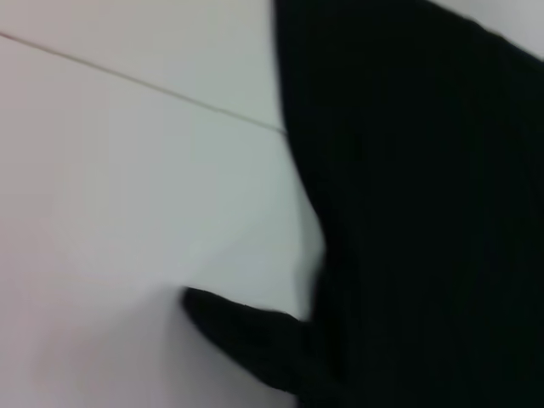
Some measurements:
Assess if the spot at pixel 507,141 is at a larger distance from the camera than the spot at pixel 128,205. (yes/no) yes
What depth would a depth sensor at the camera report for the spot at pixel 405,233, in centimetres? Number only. 37.4
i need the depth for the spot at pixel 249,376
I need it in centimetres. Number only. 26.9
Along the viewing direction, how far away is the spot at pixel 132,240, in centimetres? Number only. 27.5
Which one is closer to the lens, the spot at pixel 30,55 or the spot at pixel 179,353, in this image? spot at pixel 179,353
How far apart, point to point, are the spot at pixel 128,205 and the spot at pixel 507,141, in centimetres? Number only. 39.0
